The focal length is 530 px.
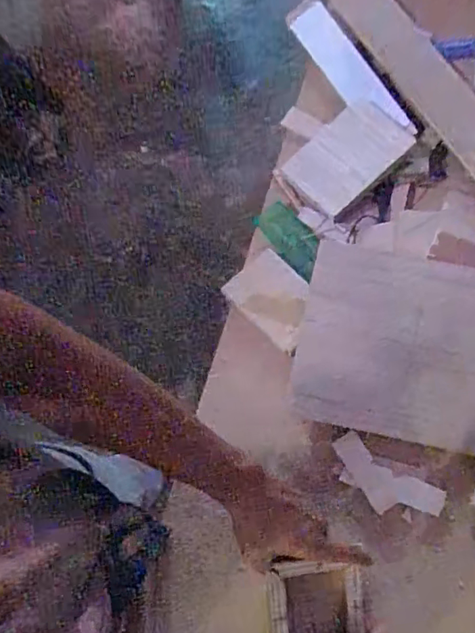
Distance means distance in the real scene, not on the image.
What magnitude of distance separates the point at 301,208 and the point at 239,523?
0.408 metres

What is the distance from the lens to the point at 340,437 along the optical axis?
0.583 metres

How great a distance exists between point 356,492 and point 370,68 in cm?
53.3

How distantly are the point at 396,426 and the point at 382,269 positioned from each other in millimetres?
178

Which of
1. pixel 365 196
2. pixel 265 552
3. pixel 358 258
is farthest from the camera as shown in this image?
pixel 365 196

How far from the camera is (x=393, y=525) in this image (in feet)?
1.811

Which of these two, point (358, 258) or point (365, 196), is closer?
point (358, 258)

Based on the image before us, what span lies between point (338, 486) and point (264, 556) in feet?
0.426

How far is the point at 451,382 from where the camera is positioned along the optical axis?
0.577m

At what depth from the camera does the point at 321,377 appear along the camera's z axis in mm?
608

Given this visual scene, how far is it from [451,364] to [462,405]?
48mm

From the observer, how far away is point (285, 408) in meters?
0.608

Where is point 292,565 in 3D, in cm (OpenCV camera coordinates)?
(5.8, 25.6, 49.9)

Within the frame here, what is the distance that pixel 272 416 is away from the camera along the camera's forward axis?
60.9 cm

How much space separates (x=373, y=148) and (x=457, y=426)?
365 mm

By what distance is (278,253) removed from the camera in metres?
0.688

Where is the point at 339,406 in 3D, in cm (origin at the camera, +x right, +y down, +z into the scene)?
(11.9, 10.7, 59.3)

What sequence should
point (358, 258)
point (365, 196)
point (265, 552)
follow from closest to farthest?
point (265, 552) < point (358, 258) < point (365, 196)

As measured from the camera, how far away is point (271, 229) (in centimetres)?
70.1

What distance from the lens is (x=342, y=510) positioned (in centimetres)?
55.8

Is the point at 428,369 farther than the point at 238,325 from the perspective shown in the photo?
No

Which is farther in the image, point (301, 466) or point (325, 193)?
point (325, 193)

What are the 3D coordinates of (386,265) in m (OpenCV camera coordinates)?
(0.170, -0.051, 0.611)
